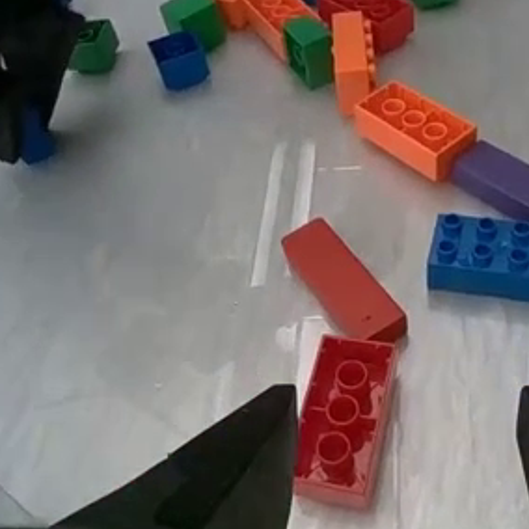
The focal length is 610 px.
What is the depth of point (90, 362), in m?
0.29
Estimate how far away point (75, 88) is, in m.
0.43
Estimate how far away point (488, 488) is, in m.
0.23
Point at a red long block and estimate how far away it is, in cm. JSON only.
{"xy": [366, 315], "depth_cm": 26.9}
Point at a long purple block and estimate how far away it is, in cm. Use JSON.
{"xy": [494, 177], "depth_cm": 30.7}
